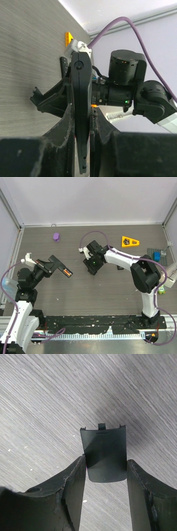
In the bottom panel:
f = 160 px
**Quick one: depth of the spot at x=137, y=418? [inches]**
about 6.0 inches

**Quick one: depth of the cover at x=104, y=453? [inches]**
about 5.4 inches

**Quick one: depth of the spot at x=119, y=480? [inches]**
about 5.9 inches

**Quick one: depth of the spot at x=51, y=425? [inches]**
about 7.0 inches

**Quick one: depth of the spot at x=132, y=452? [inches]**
about 6.7 inches

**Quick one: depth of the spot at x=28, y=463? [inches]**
about 8.2 inches

